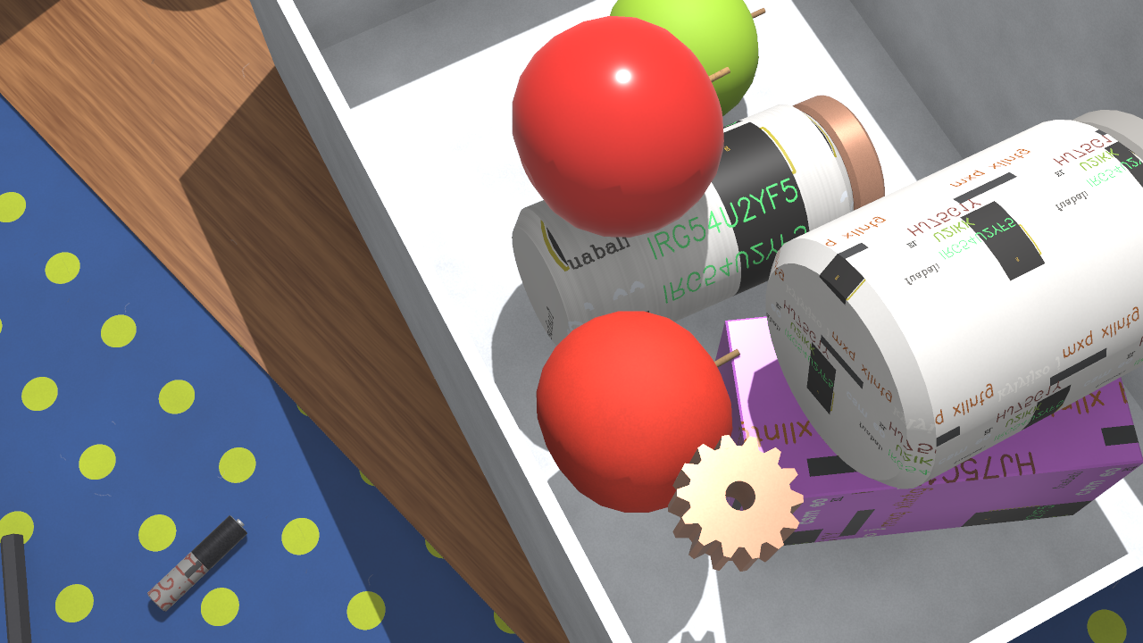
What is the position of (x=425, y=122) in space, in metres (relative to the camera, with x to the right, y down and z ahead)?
(-0.067, -0.091, 0.626)

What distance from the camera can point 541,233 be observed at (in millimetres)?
524

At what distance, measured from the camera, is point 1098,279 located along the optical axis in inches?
16.33

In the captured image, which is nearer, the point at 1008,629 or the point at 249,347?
the point at 1008,629

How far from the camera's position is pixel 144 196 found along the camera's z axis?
0.616 meters

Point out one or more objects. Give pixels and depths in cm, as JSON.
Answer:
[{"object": "battery", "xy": [197, 563], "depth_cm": 54.6}, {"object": "jar", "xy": [719, 237], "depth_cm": 53.1}]

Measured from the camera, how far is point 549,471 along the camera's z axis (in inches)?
22.17

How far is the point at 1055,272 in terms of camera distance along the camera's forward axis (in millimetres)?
411

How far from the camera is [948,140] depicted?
0.619m

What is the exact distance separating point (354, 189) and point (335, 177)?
0.085 meters

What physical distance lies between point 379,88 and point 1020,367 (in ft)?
1.110

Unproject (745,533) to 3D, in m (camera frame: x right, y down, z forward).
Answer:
(0.056, 0.068, 0.440)

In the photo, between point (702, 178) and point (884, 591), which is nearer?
point (702, 178)

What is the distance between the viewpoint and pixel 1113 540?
55.0 cm

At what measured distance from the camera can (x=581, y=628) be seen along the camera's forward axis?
451mm

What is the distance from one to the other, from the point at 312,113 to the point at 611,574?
218 mm

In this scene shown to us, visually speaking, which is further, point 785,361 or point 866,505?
point 866,505

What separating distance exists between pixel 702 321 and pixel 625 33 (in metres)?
0.158
